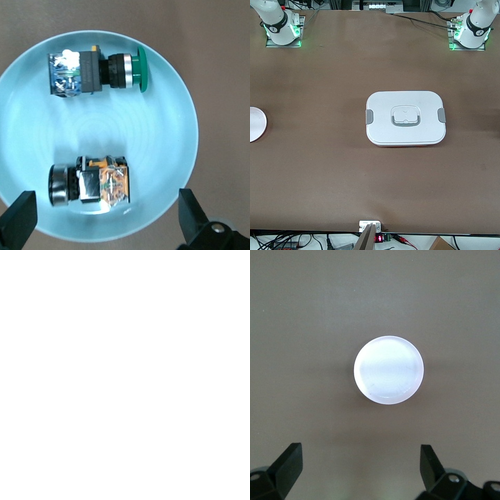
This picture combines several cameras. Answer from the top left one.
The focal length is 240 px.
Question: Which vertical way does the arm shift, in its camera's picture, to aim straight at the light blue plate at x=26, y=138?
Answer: up

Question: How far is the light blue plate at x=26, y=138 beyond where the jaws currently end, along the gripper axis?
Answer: 5.5 centimetres

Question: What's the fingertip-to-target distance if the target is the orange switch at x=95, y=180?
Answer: 3.5 centimetres

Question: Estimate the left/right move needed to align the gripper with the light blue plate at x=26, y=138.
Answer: 7.8 centimetres left

